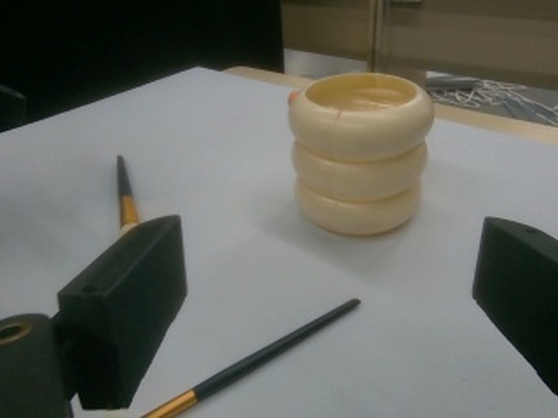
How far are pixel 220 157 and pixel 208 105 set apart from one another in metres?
0.154

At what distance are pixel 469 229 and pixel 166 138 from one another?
349 mm

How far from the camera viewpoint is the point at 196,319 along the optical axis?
0.244 meters

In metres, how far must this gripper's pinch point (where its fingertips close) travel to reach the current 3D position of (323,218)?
0.176

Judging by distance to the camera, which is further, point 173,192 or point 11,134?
point 11,134

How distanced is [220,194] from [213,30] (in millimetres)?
1011

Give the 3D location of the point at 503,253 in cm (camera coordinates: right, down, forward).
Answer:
(5.2, 1.0, 8.6)

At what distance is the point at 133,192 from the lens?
372 mm

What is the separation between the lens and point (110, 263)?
0.243ft

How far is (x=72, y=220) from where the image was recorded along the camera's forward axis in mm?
343

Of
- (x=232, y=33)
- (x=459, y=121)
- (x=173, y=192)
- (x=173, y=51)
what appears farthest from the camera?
(x=232, y=33)

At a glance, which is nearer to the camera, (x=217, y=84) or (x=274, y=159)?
(x=274, y=159)

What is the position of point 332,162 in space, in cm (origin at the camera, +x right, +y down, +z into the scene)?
(3.6, -3.1, 25.7)

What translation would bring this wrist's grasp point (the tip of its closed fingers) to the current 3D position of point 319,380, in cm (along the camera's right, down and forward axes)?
(0.9, 8.6, 9.1)

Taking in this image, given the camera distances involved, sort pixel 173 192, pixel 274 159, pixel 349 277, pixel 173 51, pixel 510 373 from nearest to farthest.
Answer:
pixel 510 373 → pixel 349 277 → pixel 173 192 → pixel 274 159 → pixel 173 51

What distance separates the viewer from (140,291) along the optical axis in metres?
0.075

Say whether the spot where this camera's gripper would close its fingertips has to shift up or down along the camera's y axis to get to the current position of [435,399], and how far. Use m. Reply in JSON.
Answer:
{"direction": "down", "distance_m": 0.090}

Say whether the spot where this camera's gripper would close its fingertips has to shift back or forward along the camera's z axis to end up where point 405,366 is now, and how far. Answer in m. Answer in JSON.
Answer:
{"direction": "forward", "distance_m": 0.092}

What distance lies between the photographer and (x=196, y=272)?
277 millimetres

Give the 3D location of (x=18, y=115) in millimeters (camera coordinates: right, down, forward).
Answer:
(-209, -75, 311)

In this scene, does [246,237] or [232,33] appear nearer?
[246,237]

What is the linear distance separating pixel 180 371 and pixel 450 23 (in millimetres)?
1696

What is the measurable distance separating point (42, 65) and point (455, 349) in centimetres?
94.9

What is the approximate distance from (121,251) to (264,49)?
1453 millimetres

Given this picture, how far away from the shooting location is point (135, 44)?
0.977 m

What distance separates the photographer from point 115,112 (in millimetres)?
536

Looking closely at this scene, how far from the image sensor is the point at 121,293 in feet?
0.223
